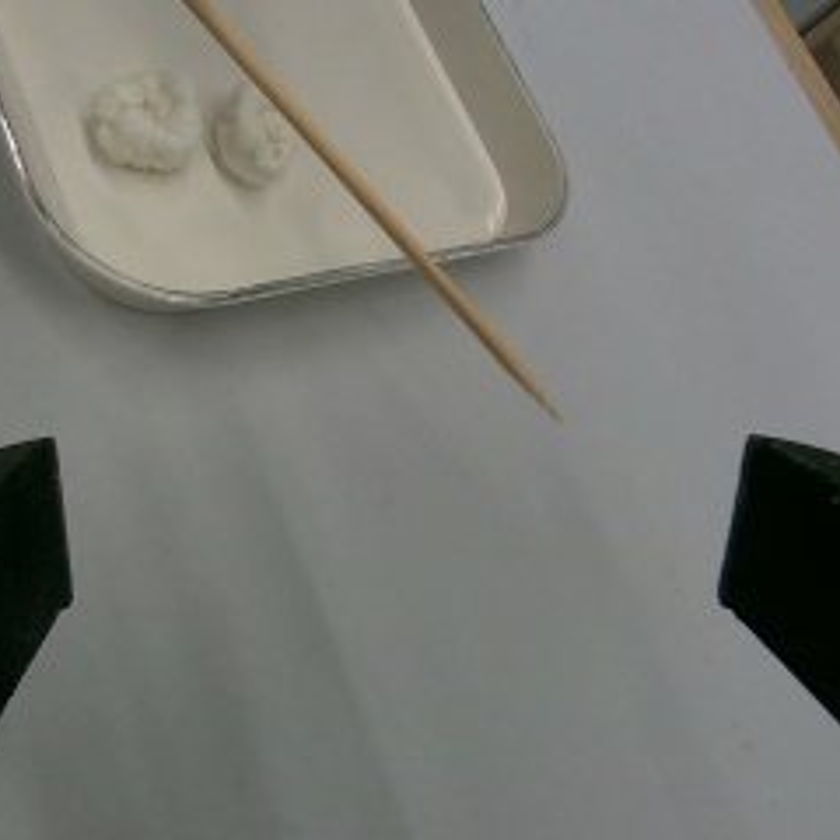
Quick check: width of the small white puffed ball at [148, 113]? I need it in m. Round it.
Best guess: 0.02 meters.
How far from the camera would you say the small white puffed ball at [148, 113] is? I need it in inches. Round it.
Close to 6 inches.
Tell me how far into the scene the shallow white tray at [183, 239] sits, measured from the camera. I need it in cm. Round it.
The depth is 17 centimeters.
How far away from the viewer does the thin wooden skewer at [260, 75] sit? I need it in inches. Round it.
Its depth is about 7 inches.
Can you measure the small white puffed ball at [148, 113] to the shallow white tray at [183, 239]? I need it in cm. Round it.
Straight line: 3 centimeters.
